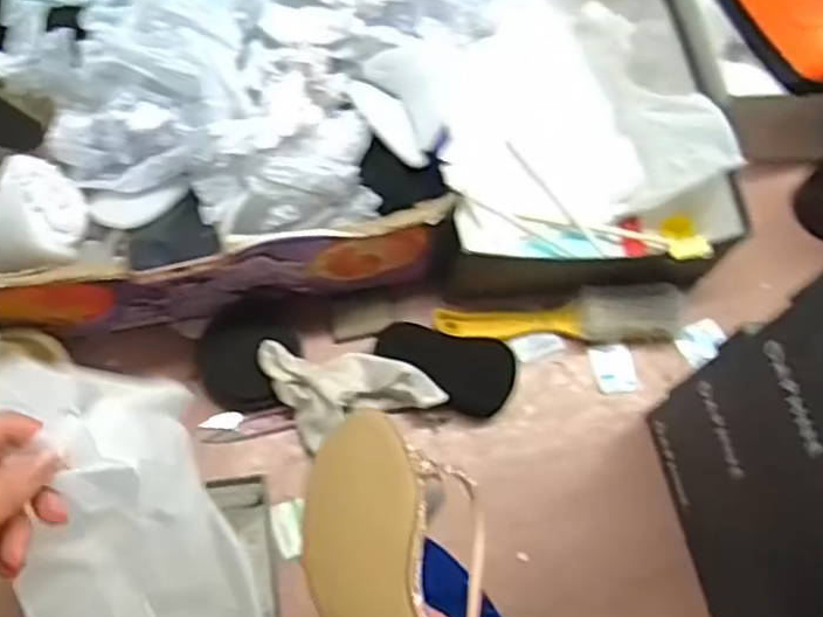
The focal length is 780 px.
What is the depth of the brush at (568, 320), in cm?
70.5
